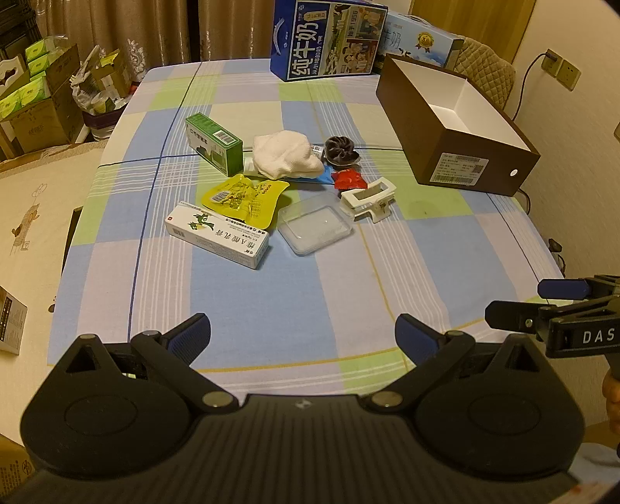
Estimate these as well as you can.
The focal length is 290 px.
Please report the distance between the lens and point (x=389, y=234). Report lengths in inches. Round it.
approx. 15 inches
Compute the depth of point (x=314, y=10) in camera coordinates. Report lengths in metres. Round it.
approx. 0.49 metres
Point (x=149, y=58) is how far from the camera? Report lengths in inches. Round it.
approx. 51 inches
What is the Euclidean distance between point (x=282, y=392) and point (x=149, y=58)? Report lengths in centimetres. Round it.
approx. 188 centimetres
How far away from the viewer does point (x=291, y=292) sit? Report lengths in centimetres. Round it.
approx. 32 centimetres
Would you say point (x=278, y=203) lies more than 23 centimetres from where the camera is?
yes
